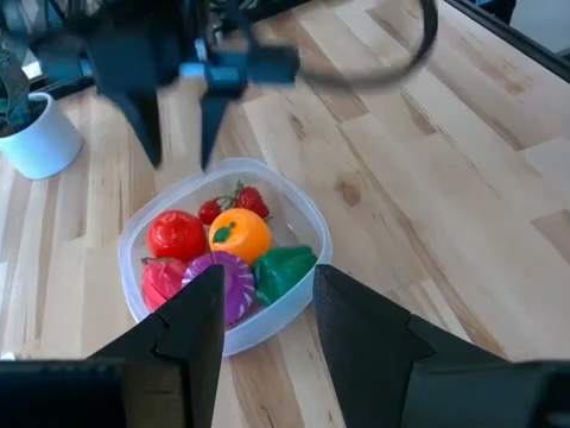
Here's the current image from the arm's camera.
Edge to edge, the produce at (220, 244) spans 5.3 cm.
Measured from the camera, the produce at (220, 244) is 31.2 cm away.
